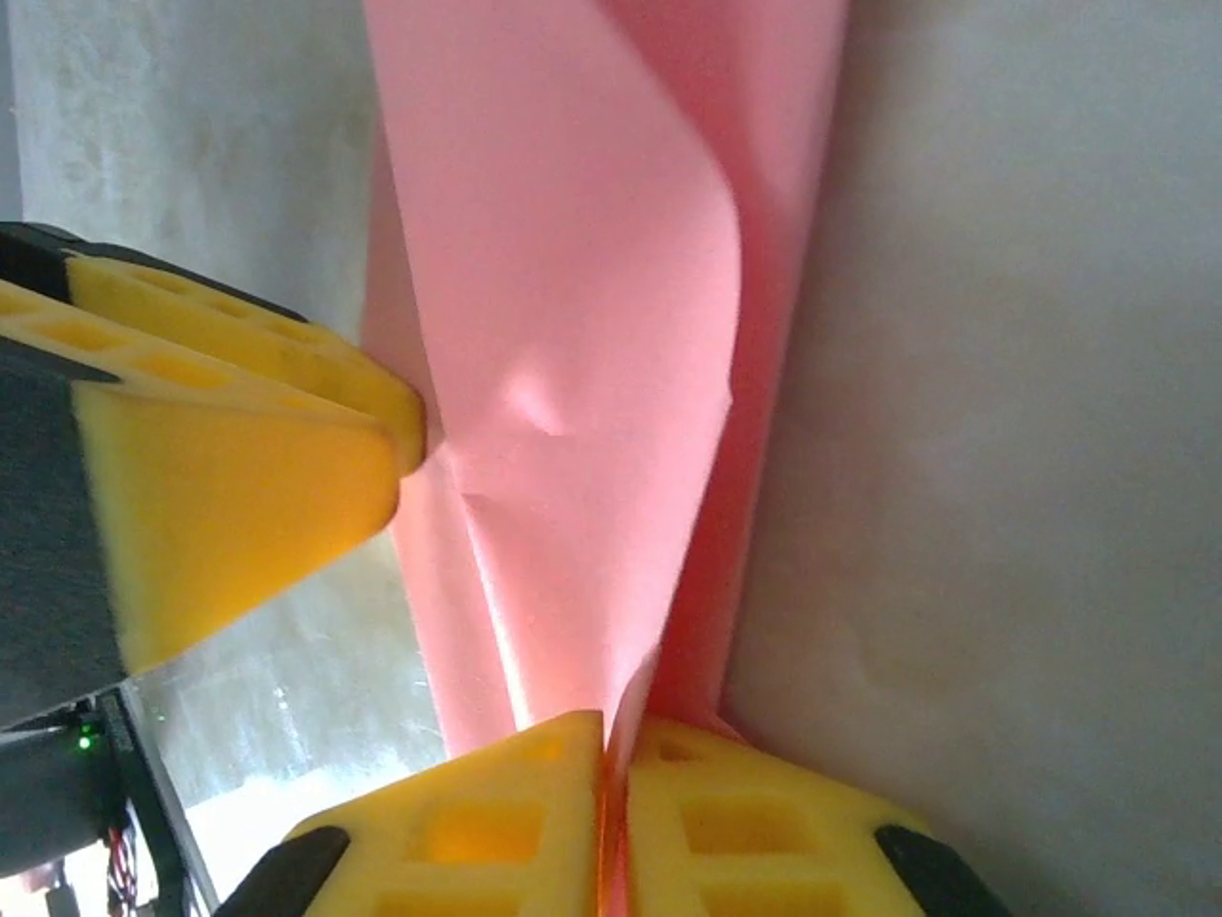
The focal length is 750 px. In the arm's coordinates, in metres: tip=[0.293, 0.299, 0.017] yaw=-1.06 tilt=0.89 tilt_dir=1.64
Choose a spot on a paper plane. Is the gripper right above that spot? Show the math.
Paper plane: at (590, 381)
Spot straight below the gripper: (648, 736)
Gap right in the picture ≈ -0.005 m
Gap up in the picture ≈ 0.046 m
Picture right, in the arm's axes = (cos(yaw), sin(yaw)) = (cos(-1.06), sin(-1.06)) = (0.489, -0.872)
Picture up, in the arm's axes = (-sin(yaw), cos(yaw)) = (0.872, 0.489)
Move = gap right · picture right + gap up · picture up = -0.005 · (0.489, -0.872) + 0.046 · (0.872, 0.489) = (0.038, 0.027) m
Target = tip + move = (0.293, 0.299) + (0.038, 0.027) = (0.331, 0.326) m
Length of the move = √(0.038² + 0.027²) = 0.047 m
Lined up (within 0.02 m)? 0.047 ≥ 0.02, so no
